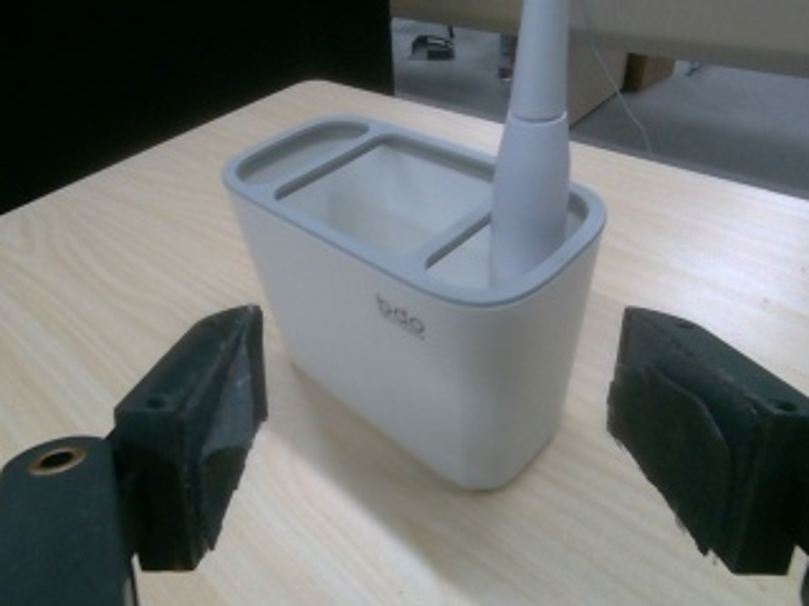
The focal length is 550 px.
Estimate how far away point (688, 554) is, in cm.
20.8
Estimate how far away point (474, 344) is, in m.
0.17
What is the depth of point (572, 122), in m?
1.86
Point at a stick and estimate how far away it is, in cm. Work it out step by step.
Position in the image: (534, 140)
Opposite edges: (501, 142), (567, 142)
Span in pixels = 567 - 501 = 66 px
Physical span ≈ 1.9 cm
Distance from the camera = focal length · physical span / span in pixels = 550 · 1.9 / 66 = 15.8 cm
